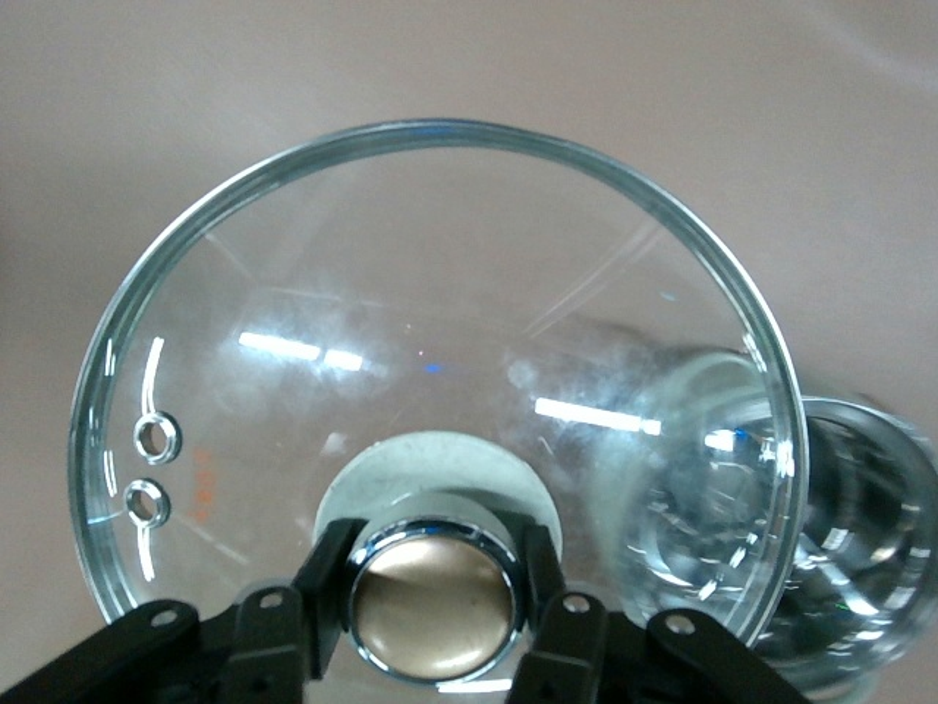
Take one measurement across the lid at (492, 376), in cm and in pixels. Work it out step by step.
True size ≈ 23.0 cm
Opposite edges: (86, 362), (796, 388)
Size in pixels = √((796 - 86)² + (388 - 362)²) = 710 px
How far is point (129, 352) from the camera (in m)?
0.18
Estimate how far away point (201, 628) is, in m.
0.11
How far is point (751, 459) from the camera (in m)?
0.22
